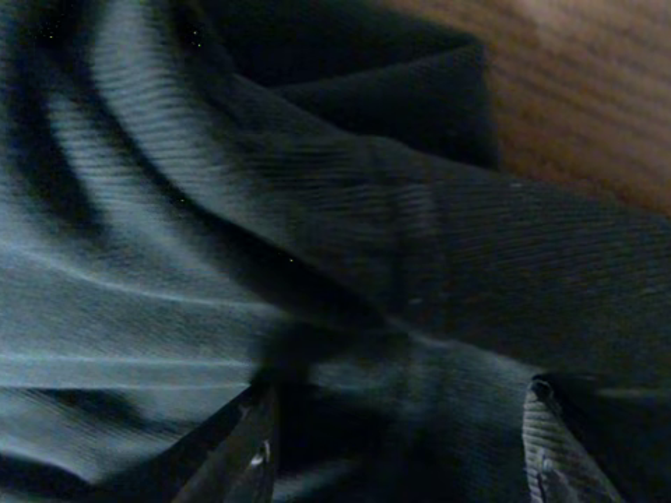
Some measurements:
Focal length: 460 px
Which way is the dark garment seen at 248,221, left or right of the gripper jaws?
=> From what I can see, left.
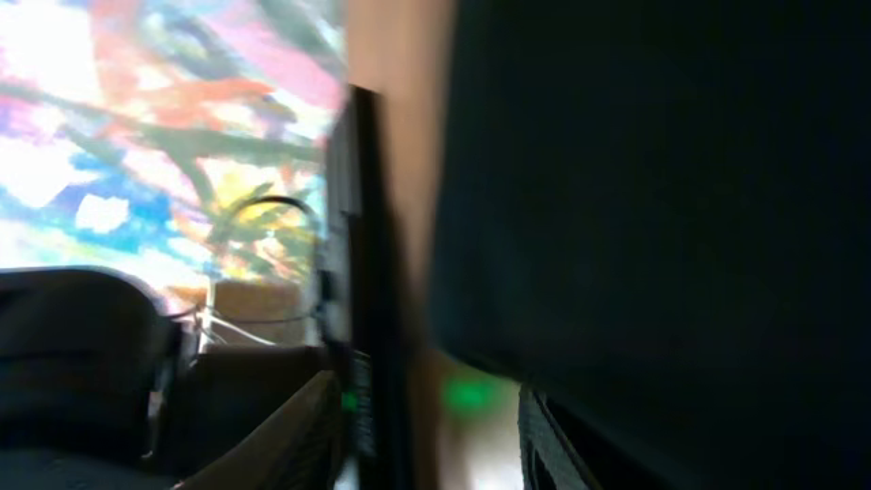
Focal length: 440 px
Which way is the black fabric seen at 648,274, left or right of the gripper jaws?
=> From what I can see, right.
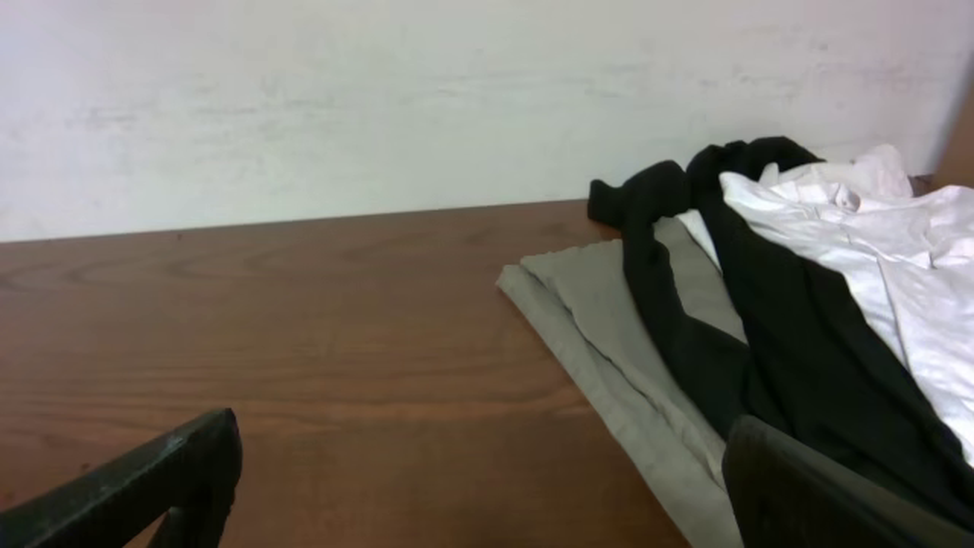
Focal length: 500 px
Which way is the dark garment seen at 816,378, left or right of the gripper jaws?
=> From what I can see, right.
